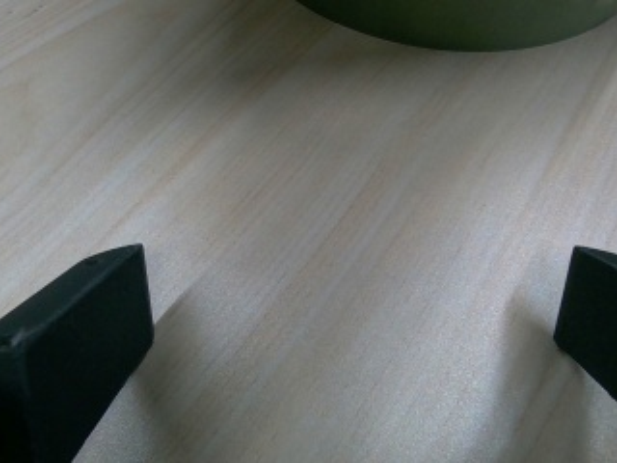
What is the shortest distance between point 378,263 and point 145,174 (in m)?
0.069

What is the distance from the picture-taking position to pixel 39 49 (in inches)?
5.55

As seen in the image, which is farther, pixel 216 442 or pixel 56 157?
pixel 56 157

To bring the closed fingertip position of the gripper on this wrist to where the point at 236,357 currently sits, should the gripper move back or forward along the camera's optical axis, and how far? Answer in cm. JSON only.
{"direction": "back", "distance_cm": 1.8}

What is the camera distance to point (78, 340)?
0.062 m

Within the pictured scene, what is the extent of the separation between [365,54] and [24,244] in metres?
0.115

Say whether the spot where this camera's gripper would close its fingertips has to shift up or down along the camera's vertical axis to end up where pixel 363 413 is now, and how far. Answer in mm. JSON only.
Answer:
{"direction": "down", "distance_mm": 32}

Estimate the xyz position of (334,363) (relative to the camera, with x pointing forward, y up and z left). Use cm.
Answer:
(9.4, -3.0, -0.6)

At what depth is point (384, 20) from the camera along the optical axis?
0.134 metres

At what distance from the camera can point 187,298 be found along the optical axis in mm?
102

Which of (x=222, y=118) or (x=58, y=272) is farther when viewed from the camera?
(x=222, y=118)

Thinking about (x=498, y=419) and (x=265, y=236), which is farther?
(x=265, y=236)

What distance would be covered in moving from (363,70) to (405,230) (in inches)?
2.30

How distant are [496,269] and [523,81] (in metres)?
0.067

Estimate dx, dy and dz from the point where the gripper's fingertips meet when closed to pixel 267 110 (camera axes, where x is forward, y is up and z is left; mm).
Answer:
(14, 44, 24)

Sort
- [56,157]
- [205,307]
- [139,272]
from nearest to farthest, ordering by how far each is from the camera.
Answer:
[139,272] < [205,307] < [56,157]

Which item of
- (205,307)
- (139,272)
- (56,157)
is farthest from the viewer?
(56,157)

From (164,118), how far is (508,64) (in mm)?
111

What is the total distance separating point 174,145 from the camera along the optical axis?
0.401 feet

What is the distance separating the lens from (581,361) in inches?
3.28

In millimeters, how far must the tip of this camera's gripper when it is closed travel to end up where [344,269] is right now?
9

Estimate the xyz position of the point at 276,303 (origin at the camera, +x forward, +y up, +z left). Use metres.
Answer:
(0.101, -0.017, 0.008)

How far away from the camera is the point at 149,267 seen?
10.6 centimetres

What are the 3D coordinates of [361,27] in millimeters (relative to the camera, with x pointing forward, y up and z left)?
(141, 69, -18)

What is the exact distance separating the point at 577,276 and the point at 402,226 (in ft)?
0.137

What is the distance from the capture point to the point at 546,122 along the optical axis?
0.409ft

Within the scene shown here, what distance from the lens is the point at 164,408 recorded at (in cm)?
9.1
